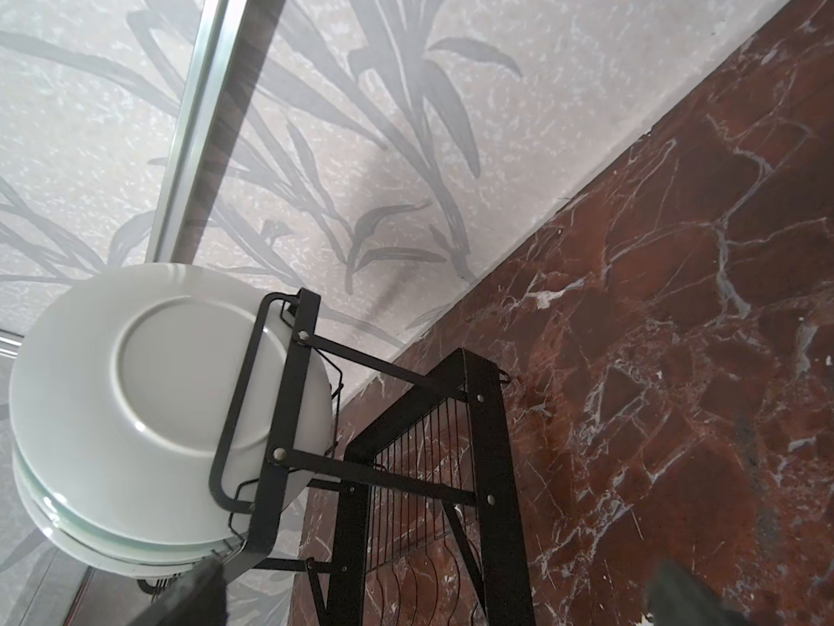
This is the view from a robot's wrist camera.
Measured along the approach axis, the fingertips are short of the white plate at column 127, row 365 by 6.4 in.
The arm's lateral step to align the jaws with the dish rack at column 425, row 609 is 0.5 in to the left.
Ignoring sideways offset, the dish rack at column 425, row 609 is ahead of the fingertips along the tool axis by 9.2 in.
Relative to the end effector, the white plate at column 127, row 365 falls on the left.
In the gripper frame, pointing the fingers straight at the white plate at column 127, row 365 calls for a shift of 7.5 in to the left and 1.7 in down.
